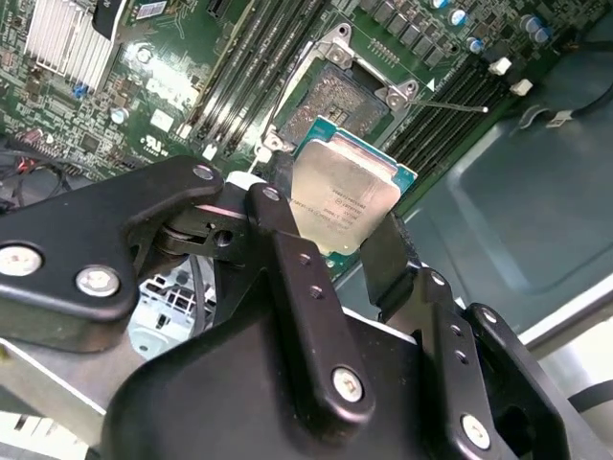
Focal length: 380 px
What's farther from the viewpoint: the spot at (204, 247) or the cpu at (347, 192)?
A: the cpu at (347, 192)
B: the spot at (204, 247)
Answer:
A
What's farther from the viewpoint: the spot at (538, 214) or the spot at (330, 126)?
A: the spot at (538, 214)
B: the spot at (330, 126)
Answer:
A
